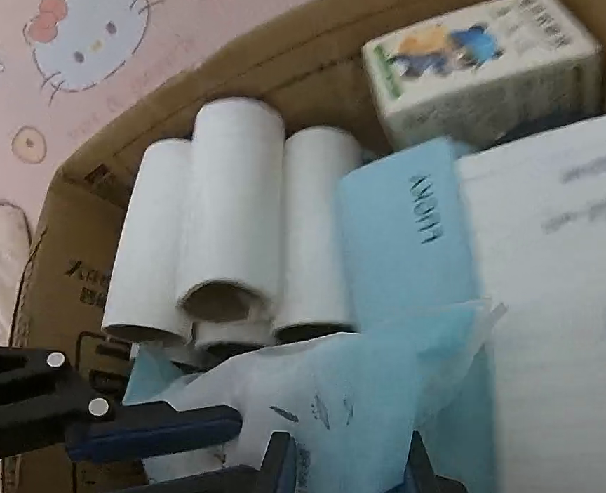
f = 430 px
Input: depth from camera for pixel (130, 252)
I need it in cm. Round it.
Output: Close to 19 cm.
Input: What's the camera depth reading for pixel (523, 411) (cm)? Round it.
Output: Its depth is about 10 cm.
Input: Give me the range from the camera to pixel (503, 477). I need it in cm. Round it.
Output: The depth is 10 cm.
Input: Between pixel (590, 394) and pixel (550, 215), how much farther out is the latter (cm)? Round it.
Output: Pixel (550, 215) is 2 cm farther back.
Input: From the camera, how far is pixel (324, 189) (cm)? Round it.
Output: It's about 19 cm away.
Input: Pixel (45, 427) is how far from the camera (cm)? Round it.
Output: 11 cm, roughly.
